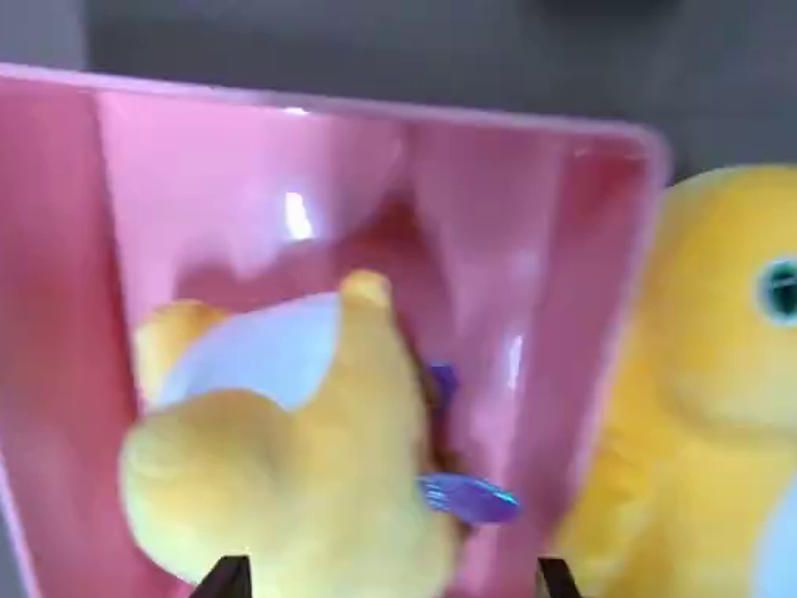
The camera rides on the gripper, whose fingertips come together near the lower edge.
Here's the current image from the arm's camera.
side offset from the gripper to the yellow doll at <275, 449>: Left by 4.8 cm
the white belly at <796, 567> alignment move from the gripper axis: Right by 15.8 cm, then down by 3.7 cm
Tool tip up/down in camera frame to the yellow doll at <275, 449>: Up
